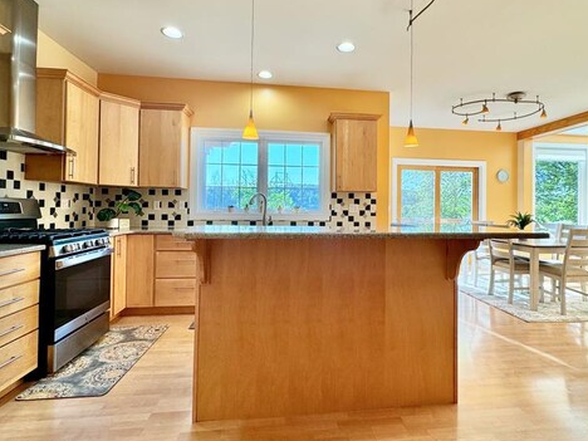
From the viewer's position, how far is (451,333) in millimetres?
2018

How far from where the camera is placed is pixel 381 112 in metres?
4.47

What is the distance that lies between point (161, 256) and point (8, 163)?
1467mm

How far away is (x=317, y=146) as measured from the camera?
4.33 meters

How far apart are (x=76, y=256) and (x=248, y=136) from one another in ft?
4.79

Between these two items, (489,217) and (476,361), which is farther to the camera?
(489,217)

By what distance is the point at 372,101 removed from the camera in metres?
4.45

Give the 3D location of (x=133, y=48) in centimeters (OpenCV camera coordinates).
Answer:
(-150, -164, 349)

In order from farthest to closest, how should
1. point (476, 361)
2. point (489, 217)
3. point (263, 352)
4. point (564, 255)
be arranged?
point (489, 217), point (564, 255), point (476, 361), point (263, 352)

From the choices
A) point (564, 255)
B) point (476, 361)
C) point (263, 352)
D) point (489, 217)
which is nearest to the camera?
point (263, 352)

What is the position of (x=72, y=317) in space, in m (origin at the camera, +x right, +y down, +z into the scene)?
(-1.53, 0.67, 2.67)

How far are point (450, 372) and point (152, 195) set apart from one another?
3.51m

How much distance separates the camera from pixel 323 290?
1.96 m

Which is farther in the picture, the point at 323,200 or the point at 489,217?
the point at 489,217

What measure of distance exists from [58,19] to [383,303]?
3.31 m

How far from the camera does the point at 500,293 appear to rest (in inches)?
183

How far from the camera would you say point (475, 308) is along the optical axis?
3957 millimetres

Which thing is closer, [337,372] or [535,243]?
[337,372]

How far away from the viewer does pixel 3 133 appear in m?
2.66

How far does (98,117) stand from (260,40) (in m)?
1.75

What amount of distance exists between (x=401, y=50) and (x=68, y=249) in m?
3.18

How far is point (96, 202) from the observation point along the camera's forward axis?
4169 mm

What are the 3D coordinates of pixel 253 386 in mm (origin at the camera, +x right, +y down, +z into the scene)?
(-206, 870, 1964)
